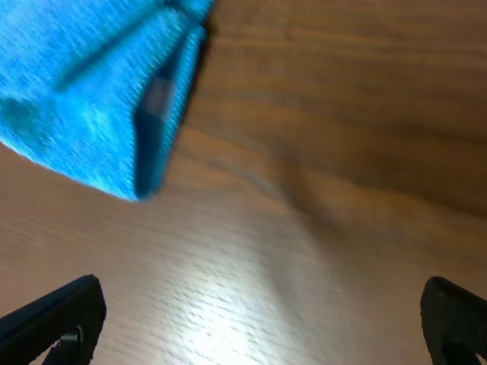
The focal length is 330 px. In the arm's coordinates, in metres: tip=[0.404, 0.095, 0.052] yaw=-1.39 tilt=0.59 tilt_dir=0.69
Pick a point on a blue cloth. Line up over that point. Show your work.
Blue cloth: at (50, 64)
Going straight down, the gripper lands at: (299, 265)
Offset right in the image ≈ -0.130 m
Offset up in the image ≈ 0.103 m
Image right, in the arm's axes = (cos(yaw), sin(yaw)) = (cos(-1.39), sin(-1.39)) = (0.180, -0.984)
Image up, in the arm's axes = (-sin(yaw), cos(yaw)) = (0.984, 0.180)
Move = offset right · image right + offset up · image up = -0.130 · (0.180, -0.984) + 0.103 · (0.984, 0.180) = (0.078, 0.146) m
Goal = tip + move = (0.404, 0.095) + (0.078, 0.146) = (0.482, 0.241) m
Length of the move = √(0.078² + 0.146²) = 0.166 m
Lined up before moving (within 0.02 m)? 0.166 ≥ 0.02, so no
